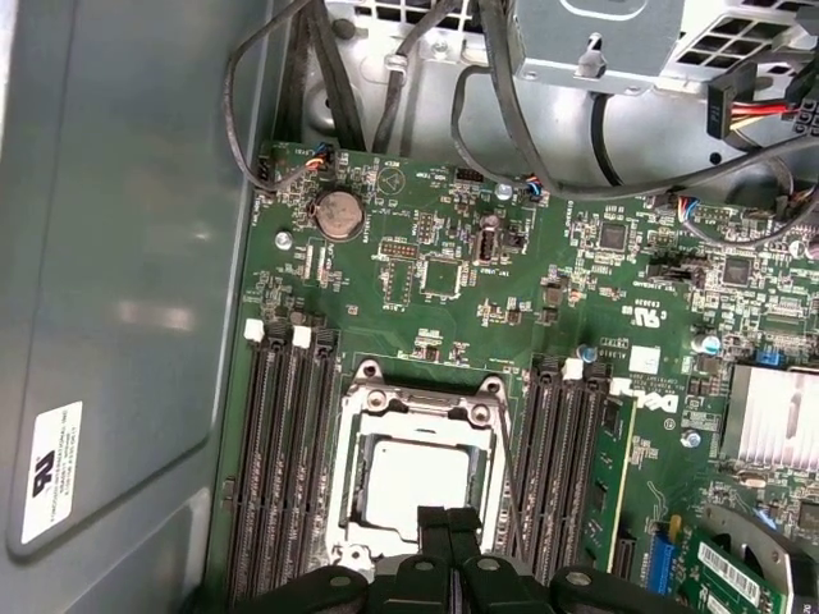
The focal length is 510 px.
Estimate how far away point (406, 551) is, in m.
0.22
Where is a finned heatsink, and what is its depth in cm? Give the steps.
Location: (773, 416)
Opposite edges: (769, 464), (776, 368)
Size in the image = sqrt((776 - 769)**2 + (464 - 368)**2) = 96 px
True size ~ 4.2 cm
Depth = focal length * true size / size in the image = 510 * 4.2 / 96 = 22.3 cm
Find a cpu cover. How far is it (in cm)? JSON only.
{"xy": [344, 493], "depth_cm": 22.8}
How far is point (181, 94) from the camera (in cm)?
15.6
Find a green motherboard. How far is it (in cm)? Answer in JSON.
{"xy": [435, 276], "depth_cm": 22.8}
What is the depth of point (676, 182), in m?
0.22
